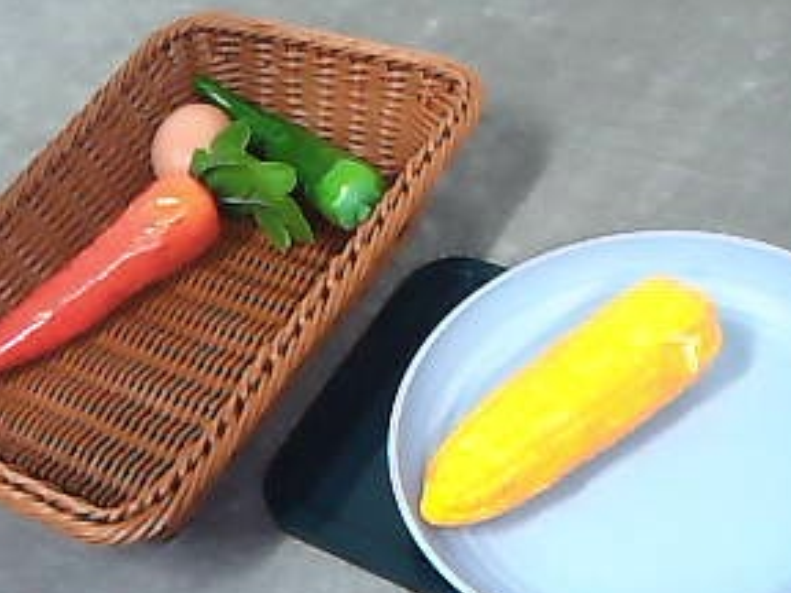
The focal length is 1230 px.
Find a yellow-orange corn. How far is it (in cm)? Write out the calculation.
Location: (572, 402)
Opposite edges: (421, 516), (711, 299)
Apparent span = sqrt((711 - 421)**2 + (516 - 299)**2) = 362 px
Physical span ~ 13.7 cm
Distance from the camera = focal length * physical span / apparent span = 1230 * 13.7 / 362 = 46.5 cm
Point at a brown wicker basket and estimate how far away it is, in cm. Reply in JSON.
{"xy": [42, 429], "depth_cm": 56.5}
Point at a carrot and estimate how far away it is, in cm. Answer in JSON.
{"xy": [105, 267], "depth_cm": 57.0}
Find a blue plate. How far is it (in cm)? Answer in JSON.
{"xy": [784, 514], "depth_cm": 45.4}
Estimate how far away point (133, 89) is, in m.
0.62
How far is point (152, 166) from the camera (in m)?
0.62
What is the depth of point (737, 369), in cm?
49.4
